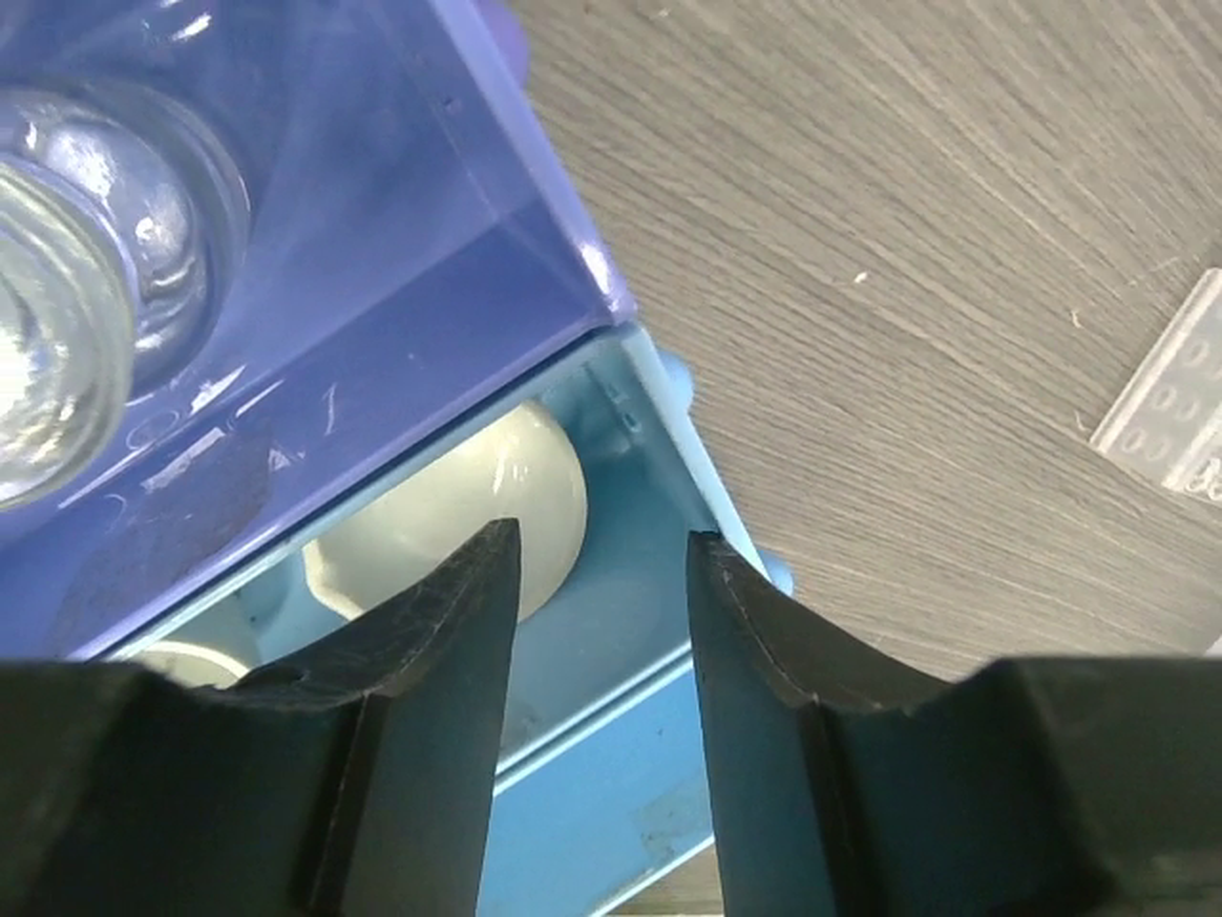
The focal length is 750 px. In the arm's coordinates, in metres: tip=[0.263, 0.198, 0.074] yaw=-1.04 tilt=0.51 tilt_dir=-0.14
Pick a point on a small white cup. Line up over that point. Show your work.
Small white cup: pixel (516, 469)
Going straight down, the gripper lands at: (566, 489)
Offset right in the picture ≈ -0.011 m
Offset up in the picture ≈ 0.009 m
Picture right, in the arm's axes = (cos(yaw), sin(yaw)) = (cos(-1.04), sin(-1.04)) = (0.506, -0.862)
Picture up, in the arm's axes = (-sin(yaw), cos(yaw)) = (0.862, 0.506)
Move = offset right × picture right + offset up × picture up = -0.011 × (0.506, -0.862) + 0.009 × (0.862, 0.506) = (0.002, 0.014) m
New position = tip + move = (0.263, 0.198) + (0.002, 0.014) = (0.265, 0.212) m
Distance to move = √(0.002² + 0.014²) = 0.014 m
Lined up already (within 0.02 m)? 0.014 < 0.02, so yes
